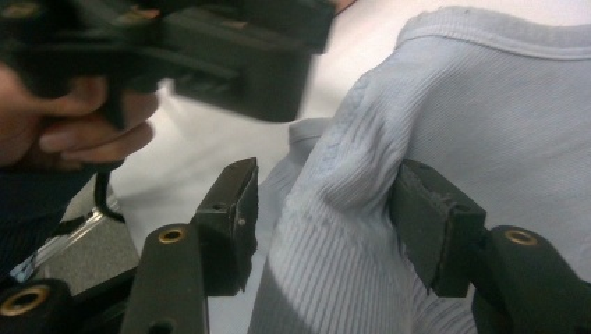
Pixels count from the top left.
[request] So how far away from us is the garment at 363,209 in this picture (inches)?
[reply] 3.7in
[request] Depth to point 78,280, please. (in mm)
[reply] 1111mm
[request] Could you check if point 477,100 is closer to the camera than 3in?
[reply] nope
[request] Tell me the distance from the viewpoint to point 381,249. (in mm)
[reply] 91mm
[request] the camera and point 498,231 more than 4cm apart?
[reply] yep
